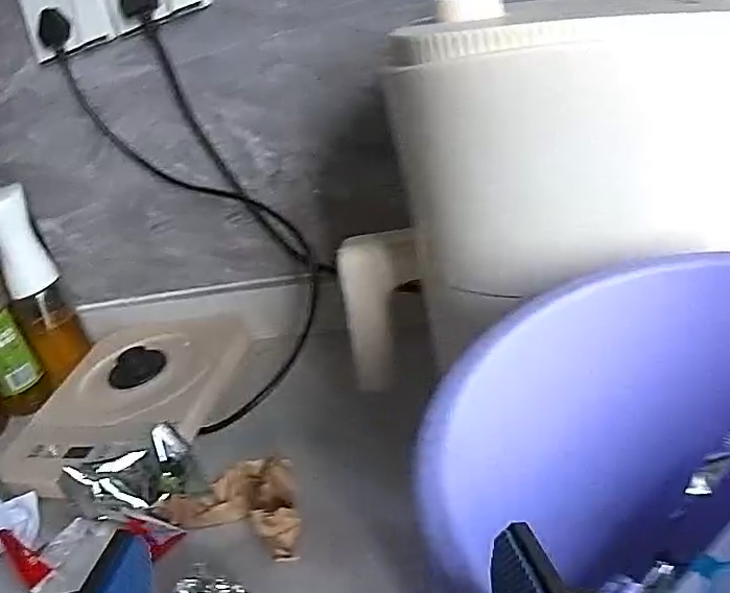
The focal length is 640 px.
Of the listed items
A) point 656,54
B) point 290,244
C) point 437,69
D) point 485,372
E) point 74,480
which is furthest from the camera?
point 290,244

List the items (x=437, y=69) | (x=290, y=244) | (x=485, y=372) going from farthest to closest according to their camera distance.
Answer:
1. (x=290, y=244)
2. (x=437, y=69)
3. (x=485, y=372)

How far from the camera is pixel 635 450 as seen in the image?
24.6 centimetres

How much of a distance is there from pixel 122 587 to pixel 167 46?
0.495 meters

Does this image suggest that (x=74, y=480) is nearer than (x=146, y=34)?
Yes

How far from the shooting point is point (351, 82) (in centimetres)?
48.4

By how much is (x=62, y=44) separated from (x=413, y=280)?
1.224 ft

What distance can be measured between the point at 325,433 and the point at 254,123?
25.8cm

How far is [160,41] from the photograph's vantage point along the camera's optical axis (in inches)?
19.18

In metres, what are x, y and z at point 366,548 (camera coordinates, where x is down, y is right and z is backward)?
(0.142, 0.002, -0.344)

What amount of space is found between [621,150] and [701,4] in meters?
0.109

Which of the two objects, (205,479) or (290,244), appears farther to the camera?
(290,244)

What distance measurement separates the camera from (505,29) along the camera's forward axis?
0.239m

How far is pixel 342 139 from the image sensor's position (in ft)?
1.666

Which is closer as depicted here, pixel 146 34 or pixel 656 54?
pixel 656 54

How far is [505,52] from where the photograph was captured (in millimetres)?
240

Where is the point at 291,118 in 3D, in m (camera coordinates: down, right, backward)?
(-0.145, -0.057, -0.506)

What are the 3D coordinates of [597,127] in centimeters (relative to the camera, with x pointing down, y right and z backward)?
(-7.0, 9.5, -24.4)

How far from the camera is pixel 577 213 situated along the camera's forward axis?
262 mm

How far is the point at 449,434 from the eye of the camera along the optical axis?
0.172 metres

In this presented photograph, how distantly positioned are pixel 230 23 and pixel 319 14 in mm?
72

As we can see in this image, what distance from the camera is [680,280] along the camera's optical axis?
22.2cm

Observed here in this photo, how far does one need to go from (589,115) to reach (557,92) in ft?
0.052
